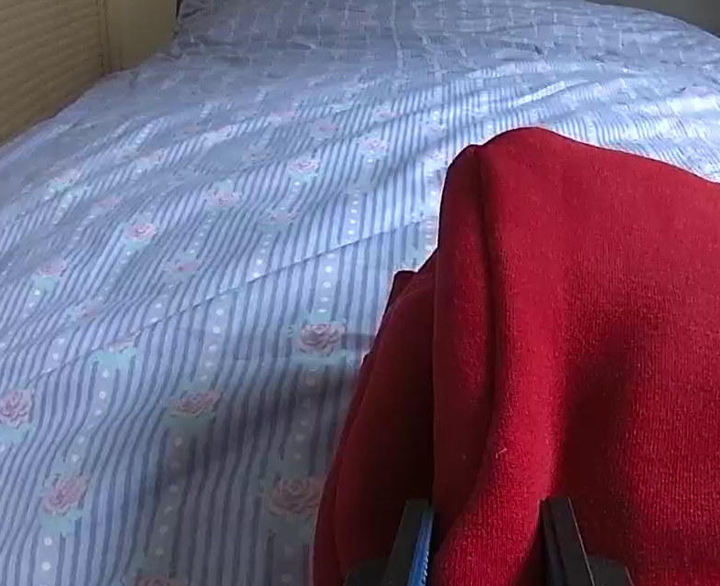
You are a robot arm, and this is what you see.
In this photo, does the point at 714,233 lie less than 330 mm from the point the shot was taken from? yes
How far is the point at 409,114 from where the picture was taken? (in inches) 21.1 in
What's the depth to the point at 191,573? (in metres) 0.179 m
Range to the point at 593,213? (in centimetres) 16.3 cm
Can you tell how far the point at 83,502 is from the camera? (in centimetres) 20.3 cm
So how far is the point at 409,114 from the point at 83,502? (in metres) 0.450 m
